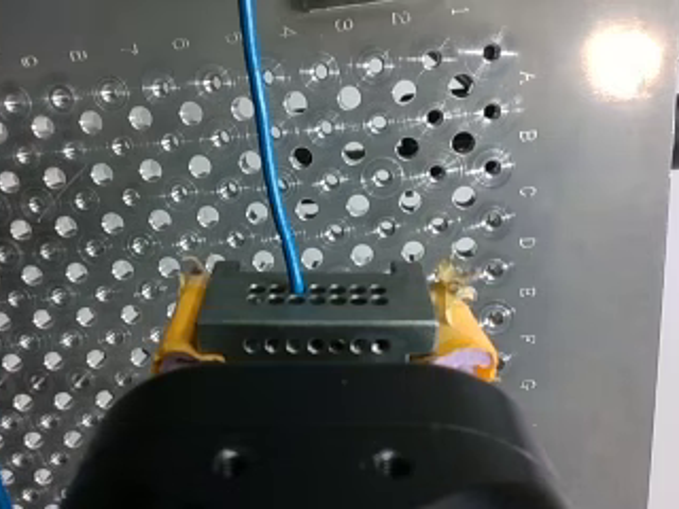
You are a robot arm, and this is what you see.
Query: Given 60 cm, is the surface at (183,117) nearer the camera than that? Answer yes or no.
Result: yes
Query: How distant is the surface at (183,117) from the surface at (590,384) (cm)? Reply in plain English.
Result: 19.4 cm
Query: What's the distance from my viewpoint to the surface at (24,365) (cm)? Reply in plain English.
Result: Maybe 28.1 cm.
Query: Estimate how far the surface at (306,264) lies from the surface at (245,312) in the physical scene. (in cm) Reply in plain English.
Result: 14.4 cm
